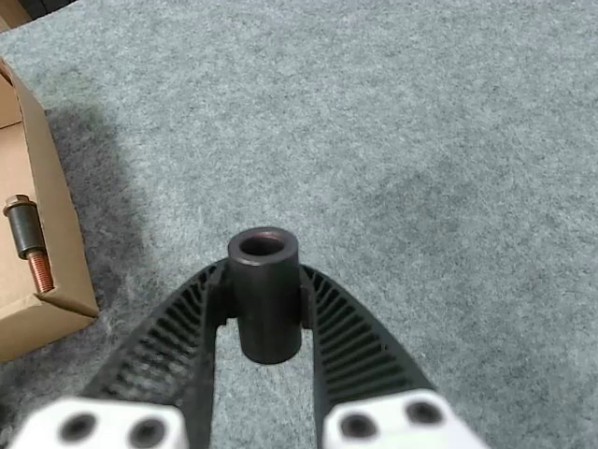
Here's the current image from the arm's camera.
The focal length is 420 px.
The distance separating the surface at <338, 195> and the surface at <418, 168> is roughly 6 cm.
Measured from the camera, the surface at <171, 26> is 36 cm away.
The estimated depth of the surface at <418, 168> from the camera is 30 cm.
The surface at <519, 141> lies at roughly 30 cm from the camera.
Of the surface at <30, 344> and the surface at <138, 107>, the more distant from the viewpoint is the surface at <138, 107>.
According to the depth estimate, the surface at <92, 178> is 31 cm from the camera.
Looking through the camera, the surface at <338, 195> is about 29 cm away.
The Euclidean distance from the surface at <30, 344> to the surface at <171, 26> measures 27 cm.
